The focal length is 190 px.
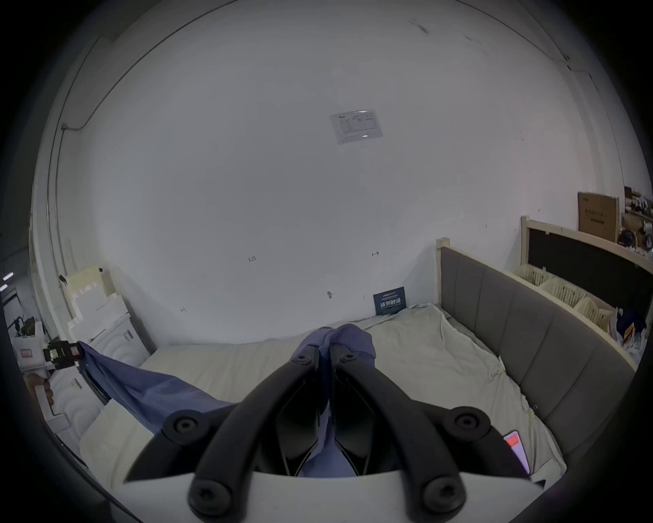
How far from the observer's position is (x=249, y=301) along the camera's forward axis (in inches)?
39.15

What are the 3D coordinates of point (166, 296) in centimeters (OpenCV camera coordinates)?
(-109.4, 23.3, 100.9)

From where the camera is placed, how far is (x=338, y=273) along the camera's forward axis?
94.6 centimetres

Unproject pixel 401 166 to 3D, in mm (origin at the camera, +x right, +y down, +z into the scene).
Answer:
(353, -453, 799)

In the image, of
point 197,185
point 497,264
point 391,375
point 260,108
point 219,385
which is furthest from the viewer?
point 497,264

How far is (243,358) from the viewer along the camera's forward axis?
34.53 inches

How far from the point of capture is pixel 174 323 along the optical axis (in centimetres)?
106.3

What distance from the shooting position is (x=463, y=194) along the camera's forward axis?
2.696ft

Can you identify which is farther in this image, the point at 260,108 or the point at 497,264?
the point at 497,264

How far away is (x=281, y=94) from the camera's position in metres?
0.70

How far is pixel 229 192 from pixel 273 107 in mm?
480

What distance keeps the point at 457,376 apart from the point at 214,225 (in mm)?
1221

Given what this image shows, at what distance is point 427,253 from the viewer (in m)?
0.91

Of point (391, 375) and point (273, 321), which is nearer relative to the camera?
point (391, 375)

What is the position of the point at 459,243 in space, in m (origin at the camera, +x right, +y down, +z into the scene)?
(0.728, -0.103, 0.893)

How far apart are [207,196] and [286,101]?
0.62 meters

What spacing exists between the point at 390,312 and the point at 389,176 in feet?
2.31

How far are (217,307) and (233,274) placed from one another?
0.863 ft

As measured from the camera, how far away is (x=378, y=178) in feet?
2.69

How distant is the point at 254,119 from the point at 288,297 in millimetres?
928

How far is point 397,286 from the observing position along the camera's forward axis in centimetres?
96.2

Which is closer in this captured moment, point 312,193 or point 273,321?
point 312,193

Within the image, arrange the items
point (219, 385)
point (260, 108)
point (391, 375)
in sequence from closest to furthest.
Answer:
point (391, 375) < point (219, 385) < point (260, 108)
